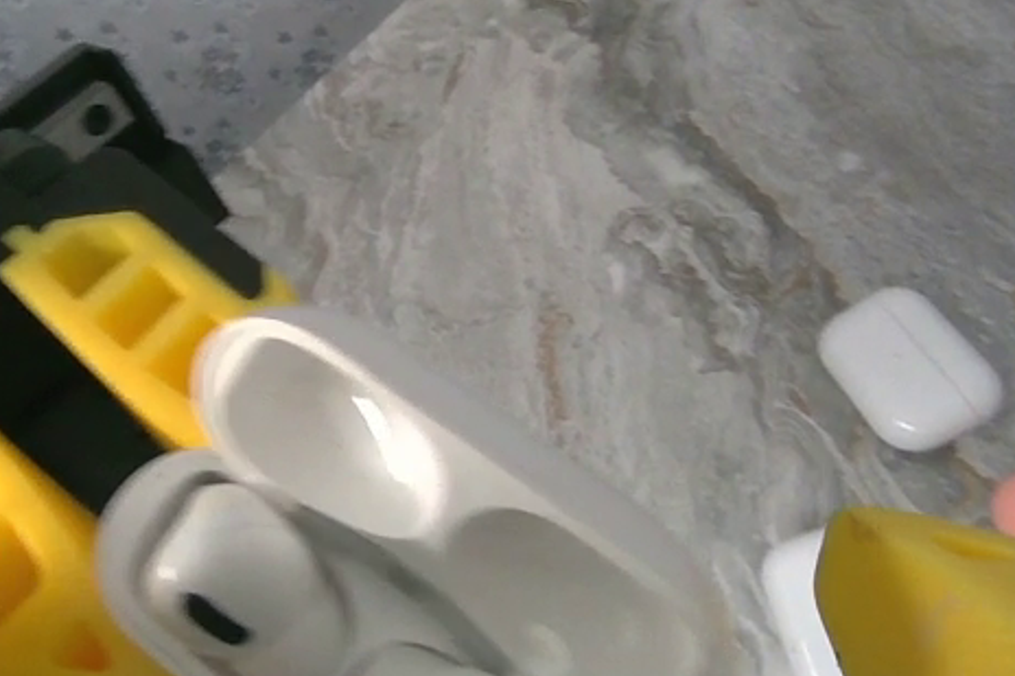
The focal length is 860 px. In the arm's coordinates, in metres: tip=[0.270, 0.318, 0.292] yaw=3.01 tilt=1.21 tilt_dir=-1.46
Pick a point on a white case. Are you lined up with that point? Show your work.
White case: pixel (467, 543)
Spot straight below the gripper: (399, 556)
Offset right in the picture ≈ 0.013 m
Offset up in the picture ≈ -0.003 m
Picture right, in the arm's axes = (cos(yaw), sin(yaw)) = (cos(3.01), sin(3.01)) = (-0.991, 0.131)
Picture up, in the arm's axes = (-sin(yaw), cos(yaw)) = (-0.131, -0.991)
Move = offset right · picture right + offset up · picture up = 0.013 · (-0.991, 0.131) + (-0.003) · (-0.131, -0.991) = (-0.012, 0.005) m
Target = tip + move = (0.270, 0.318) + (-0.012, 0.005) = (0.258, 0.323) m
Length of the move = √((-0.012)² + 0.005²) = 0.013 m
Lined up (within 0.02 m)? 0.013 < 0.02, so yes
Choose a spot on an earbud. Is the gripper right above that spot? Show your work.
Earbud: pixel (235, 580)
Spot straight below the gripper: (399, 556)
Offset right in the picture ≈ -0.007 m
Offset up in the picture ≈ -0.005 m
Picture right, in the arm's axes = (cos(yaw), sin(yaw)) = (cos(3.01), sin(3.01)) = (-0.991, 0.131)
Picture up, in the arm's axes = (-sin(yaw), cos(yaw)) = (-0.131, -0.991)
Move = offset right · picture right + offset up · picture up = -0.007 · (-0.991, 0.131) + (-0.005) · (-0.131, -0.991) = (0.008, 0.004) m
Target = tip + move = (0.270, 0.318) + (0.008, 0.004) = (0.278, 0.322) m
Length of the move = √(0.008² + 0.004²) = 0.009 m
Lined up (within 0.02 m)? 0.009 < 0.02, so yes
